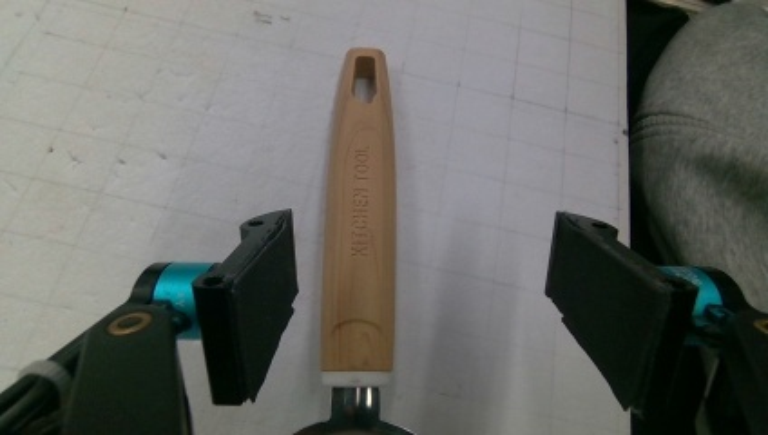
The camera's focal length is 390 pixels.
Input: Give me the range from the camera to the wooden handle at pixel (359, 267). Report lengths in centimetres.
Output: ~12cm
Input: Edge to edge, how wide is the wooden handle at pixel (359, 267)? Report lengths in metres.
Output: ~0.02m
